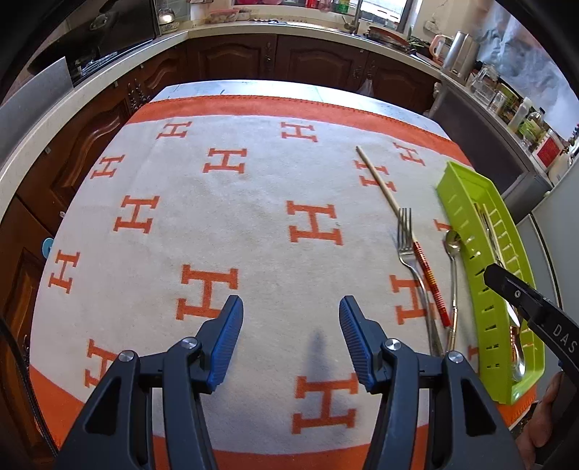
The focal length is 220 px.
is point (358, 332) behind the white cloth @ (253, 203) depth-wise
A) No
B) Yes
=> A
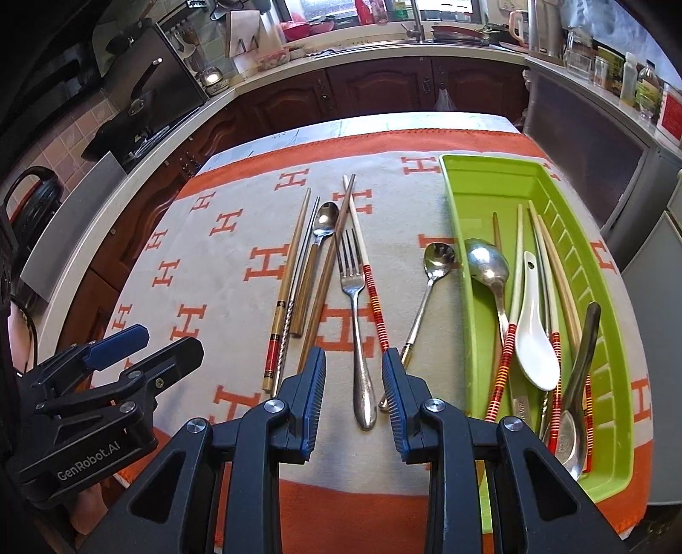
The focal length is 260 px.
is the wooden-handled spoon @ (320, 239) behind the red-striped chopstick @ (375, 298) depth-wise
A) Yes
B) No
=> A
